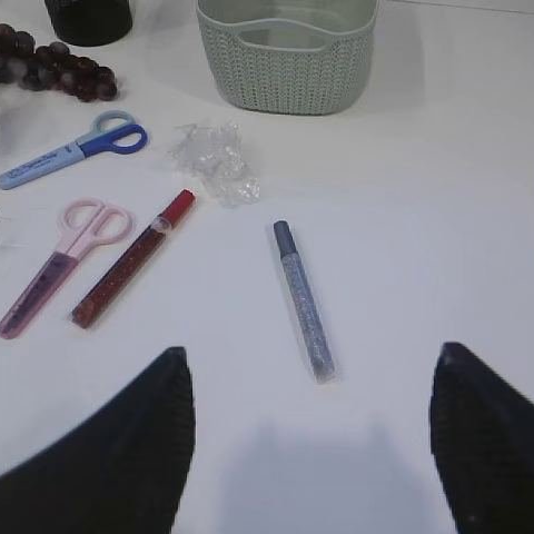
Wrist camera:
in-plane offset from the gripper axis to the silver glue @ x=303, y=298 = left: 0.1 centimeters and down: 11.5 centimeters
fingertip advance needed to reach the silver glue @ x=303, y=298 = 22.7 centimeters
